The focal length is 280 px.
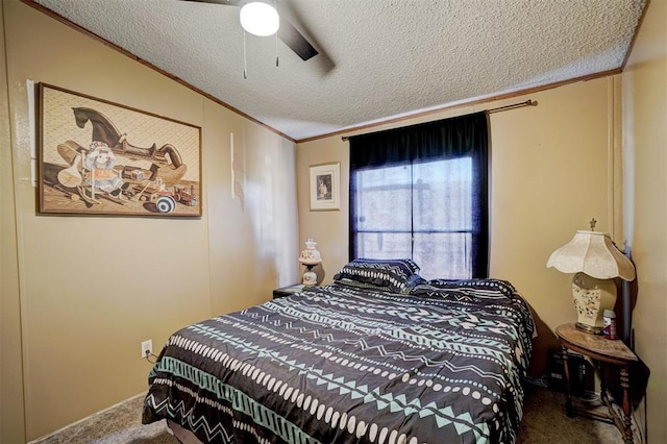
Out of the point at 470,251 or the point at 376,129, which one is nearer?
the point at 470,251

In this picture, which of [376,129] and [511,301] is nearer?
[511,301]

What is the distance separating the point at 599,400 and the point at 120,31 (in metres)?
4.39

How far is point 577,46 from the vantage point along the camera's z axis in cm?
186

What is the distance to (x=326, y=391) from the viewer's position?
3.53ft

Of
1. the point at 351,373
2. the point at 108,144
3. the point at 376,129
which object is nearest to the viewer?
the point at 351,373

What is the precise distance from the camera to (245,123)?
3123mm

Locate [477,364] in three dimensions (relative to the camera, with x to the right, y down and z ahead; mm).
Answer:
(635, 626, 1229)

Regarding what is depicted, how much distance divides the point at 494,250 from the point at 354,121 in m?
1.99

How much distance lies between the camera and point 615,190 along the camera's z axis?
6.95 feet

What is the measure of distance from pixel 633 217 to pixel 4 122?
390cm

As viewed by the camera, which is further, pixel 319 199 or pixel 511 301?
pixel 319 199

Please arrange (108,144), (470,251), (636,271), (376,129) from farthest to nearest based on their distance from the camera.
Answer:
(376,129), (470,251), (108,144), (636,271)

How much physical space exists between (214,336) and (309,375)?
2.31 feet

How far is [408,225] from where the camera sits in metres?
3.01

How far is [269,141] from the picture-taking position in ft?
11.3

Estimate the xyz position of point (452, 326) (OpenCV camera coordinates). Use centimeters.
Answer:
(73, 64, 171)

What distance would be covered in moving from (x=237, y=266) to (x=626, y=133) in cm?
343

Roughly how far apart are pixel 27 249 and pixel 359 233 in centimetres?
273

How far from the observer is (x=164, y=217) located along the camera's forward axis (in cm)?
240

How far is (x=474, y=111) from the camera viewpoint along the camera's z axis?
267 centimetres

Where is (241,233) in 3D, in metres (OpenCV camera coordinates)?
(-1.01, 0.13, 3.05)

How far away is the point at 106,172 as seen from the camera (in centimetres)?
205
